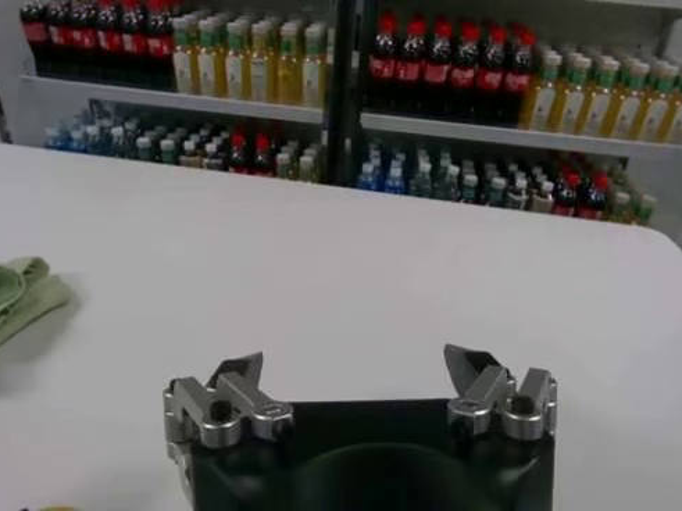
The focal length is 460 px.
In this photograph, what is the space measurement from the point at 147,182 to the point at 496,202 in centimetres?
102.8

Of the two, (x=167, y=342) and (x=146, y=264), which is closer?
(x=167, y=342)

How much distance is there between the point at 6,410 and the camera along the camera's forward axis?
30.0 cm

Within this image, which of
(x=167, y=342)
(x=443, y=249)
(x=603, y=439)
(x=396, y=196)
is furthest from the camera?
(x=396, y=196)

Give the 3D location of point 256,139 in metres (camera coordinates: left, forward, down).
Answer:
(0.258, 1.408, -0.353)

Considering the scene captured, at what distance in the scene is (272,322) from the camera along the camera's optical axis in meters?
0.391

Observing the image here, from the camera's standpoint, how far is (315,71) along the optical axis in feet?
4.095

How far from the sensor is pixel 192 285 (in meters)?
0.426

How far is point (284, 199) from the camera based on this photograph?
58.7 cm

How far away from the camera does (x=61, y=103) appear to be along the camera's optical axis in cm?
150.5

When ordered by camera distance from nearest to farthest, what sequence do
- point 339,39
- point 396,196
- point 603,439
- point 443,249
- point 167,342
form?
point 603,439 < point 167,342 < point 443,249 < point 396,196 < point 339,39

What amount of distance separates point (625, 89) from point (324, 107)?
2.563 feet

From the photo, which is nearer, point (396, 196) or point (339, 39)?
point (396, 196)

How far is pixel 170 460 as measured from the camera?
0.916 ft

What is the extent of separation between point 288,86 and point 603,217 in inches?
39.29

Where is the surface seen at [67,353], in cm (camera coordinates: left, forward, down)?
(20.6, 34.5, 7.4)

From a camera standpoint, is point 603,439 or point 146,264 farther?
point 146,264

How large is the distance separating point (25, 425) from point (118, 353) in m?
0.074

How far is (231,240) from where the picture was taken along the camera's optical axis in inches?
19.50

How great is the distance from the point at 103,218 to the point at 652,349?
0.564 m

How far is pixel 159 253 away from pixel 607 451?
42.0 centimetres

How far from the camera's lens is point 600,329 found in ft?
1.370

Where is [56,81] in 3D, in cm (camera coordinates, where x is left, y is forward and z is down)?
(81.3, 131.7, -49.8)
